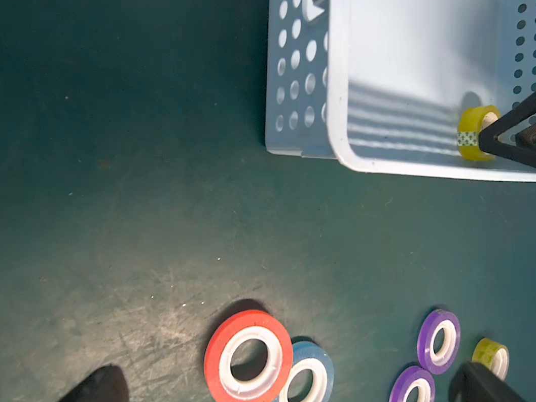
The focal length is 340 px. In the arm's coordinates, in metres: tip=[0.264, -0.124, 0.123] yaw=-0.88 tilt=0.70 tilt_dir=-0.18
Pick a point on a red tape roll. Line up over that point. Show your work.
Red tape roll: pixel (240, 396)
Spot straight below the gripper: (185, 257)
Error right in the image ≈ 0.031 m
Error up in the image ≈ -0.082 m
Image right, in the arm's axes = (cos(yaw), sin(yaw)) = (cos(-0.88), sin(-0.88)) = (0.637, -0.771)
Image up, in the arm's axes = (-sin(yaw), cos(yaw)) = (0.771, 0.637)
Move = error right * image right + error up * image up = 0.031 * (0.637, -0.771) + (-0.082) * (0.771, 0.637) = (-0.043, -0.076) m
New position = tip + move = (0.264, -0.124) + (-0.043, -0.076) = (0.221, -0.200) m
Distance to move = sqrt((-0.043)^2 + (-0.076)^2) = 0.087 m
Lined up to begin with (within 0.02 m)? 0.087 >= 0.02, so no
